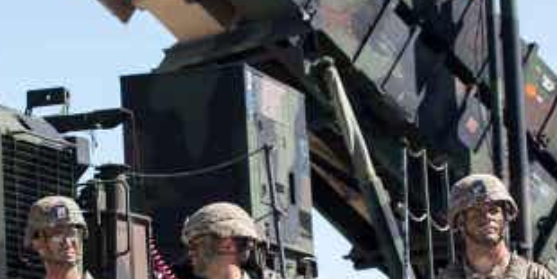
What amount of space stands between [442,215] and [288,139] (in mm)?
1483

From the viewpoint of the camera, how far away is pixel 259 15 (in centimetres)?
1125

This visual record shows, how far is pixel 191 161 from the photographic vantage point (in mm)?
10167

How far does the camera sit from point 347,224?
12315 millimetres

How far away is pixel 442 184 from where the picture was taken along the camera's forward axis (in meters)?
11.8

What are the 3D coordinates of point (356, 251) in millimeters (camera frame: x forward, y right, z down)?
(12299, 517, 737)

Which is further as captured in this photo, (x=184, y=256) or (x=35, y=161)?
(x=184, y=256)

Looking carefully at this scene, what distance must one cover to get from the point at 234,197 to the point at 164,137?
548 mm

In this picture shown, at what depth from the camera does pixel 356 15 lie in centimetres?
1136

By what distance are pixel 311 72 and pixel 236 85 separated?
3.30 ft

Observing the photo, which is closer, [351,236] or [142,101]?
[142,101]

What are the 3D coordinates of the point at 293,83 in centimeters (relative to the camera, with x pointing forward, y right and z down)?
(1126, 9, -34)

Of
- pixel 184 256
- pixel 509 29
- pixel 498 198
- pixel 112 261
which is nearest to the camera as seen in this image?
pixel 498 198

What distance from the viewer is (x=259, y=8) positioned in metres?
11.2

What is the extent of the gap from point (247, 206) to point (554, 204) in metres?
3.03

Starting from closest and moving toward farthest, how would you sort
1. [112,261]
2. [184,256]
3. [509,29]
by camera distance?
[112,261] < [184,256] < [509,29]

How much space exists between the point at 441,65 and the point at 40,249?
562 cm

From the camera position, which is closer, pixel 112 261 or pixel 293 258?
pixel 112 261

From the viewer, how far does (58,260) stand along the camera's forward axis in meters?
6.60

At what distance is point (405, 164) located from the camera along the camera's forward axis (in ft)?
37.4

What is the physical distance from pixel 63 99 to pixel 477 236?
11.6 ft

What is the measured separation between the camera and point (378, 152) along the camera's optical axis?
11.6 metres

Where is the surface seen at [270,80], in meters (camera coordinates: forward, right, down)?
(10.50, -0.05, -0.34)
